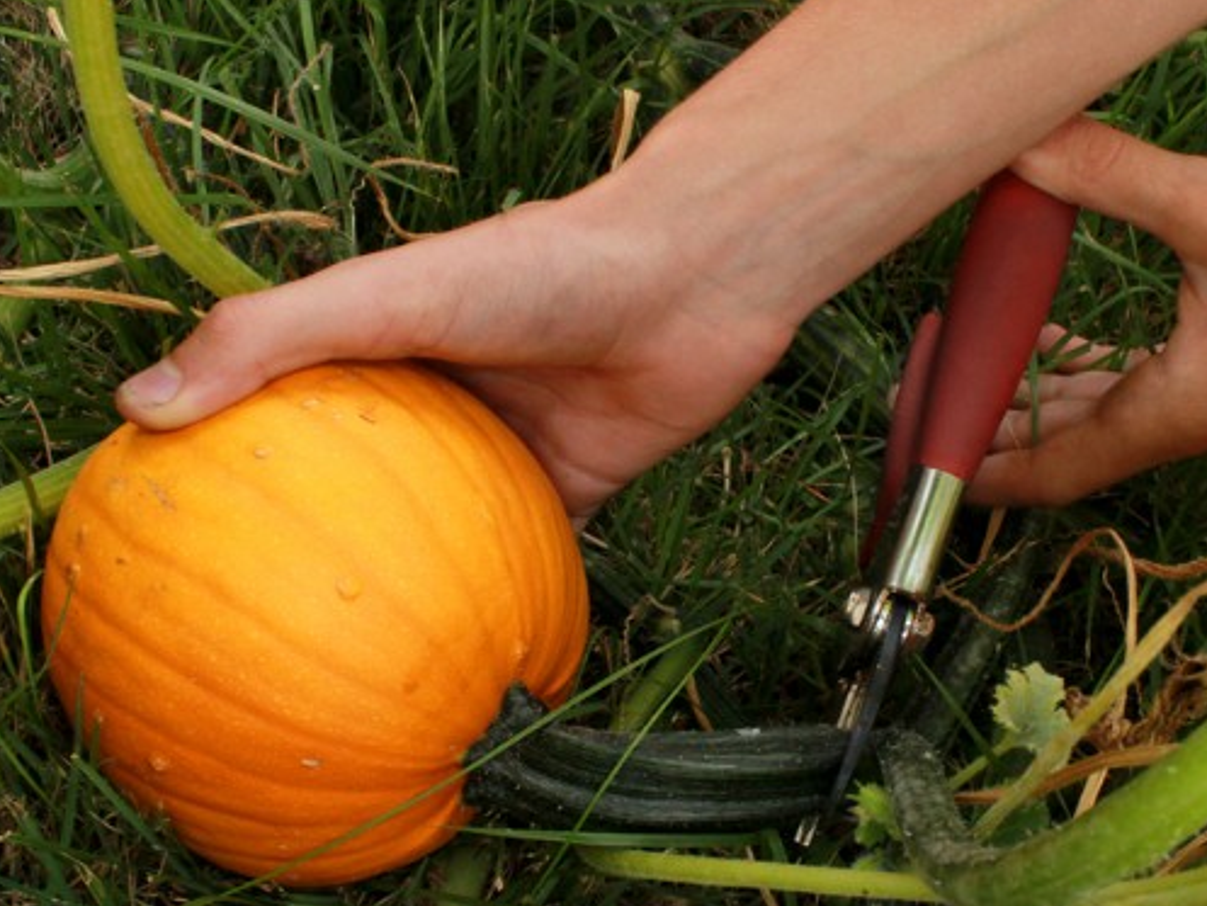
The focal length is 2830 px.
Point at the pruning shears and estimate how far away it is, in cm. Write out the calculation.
Location: (945, 433)
Edges: (805, 841), (1028, 185)
Apparent size = sqrt((1028 - 805)^2 + (841 - 185)^2) = 693 px
True size ≈ 20.8 cm
Depth = focal length * true size / apparent size = 2830 * 20.8 / 693 = 84.9 cm
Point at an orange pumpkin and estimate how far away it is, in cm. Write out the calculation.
Location: (309, 618)
Edges: (91, 744), (542, 472)
Apparent size = sqrt((542 - 91)^2 + (744 - 472)^2) = 527 px
True size ≈ 14.5 cm
Depth = focal length * true size / apparent size = 2830 * 14.5 / 527 = 77.9 cm
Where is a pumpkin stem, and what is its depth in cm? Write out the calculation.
Location: (647, 773)
Edges: (467, 763), (831, 778)
Apparent size = sqrt((831 - 467)^2 + (778 - 763)^2) = 364 px
True size ≈ 10.7 cm
Depth = focal length * true size / apparent size = 2830 * 10.7 / 364 = 83.2 cm
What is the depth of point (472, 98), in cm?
97.5
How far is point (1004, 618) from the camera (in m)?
0.91
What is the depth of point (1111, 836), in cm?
64.3
